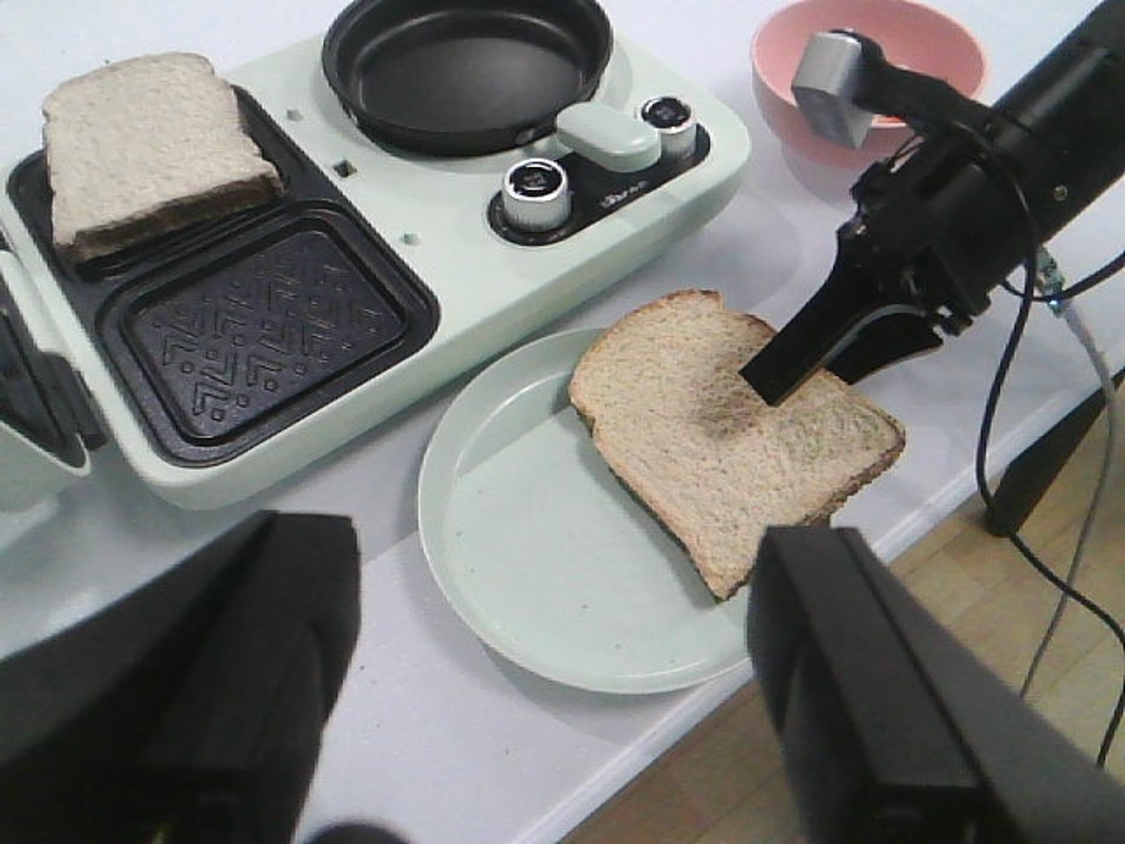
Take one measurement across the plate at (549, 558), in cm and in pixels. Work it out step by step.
True size ~ 16.6 cm
Opposite edges: (475, 379), (651, 691)
Size in pixels = sqrt((651 - 475)**2 + (691 - 379)**2) = 358 px
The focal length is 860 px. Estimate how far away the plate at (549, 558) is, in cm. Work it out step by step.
Distance from the camera = focal length * true size / size in pixels = 860 * 16.6 / 358 = 39.9 cm
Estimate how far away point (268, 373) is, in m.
0.383
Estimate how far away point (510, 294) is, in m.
0.407
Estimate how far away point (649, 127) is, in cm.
40.8
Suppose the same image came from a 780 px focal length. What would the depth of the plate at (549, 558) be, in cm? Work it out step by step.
Distance from the camera = focal length * true size / size in pixels = 780 * 16.6 / 358 = 36.2 cm
